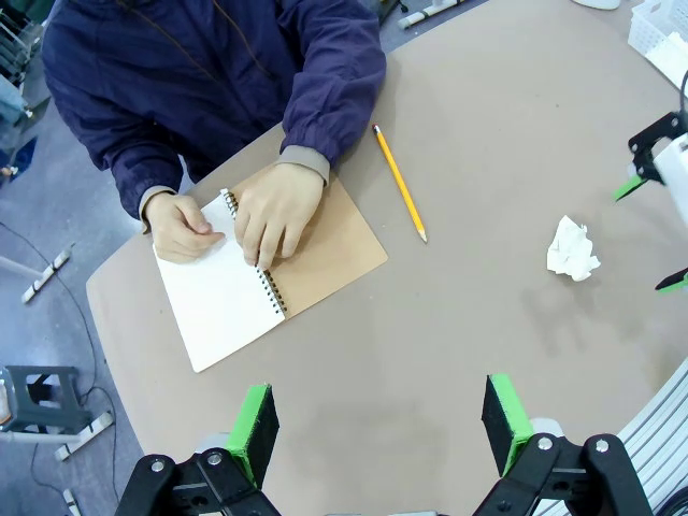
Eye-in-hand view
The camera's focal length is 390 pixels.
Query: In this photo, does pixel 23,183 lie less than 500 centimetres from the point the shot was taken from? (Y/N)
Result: Y
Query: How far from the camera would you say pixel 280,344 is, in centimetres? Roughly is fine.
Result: Roughly 45 centimetres from the viewpoint.
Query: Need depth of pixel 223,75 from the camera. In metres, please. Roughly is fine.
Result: The camera is 0.51 metres from pixel 223,75.
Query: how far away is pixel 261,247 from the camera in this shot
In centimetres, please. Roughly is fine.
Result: Roughly 44 centimetres.
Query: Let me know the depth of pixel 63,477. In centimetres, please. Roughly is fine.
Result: Around 144 centimetres.
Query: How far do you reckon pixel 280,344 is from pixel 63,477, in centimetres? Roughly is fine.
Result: It's about 200 centimetres.
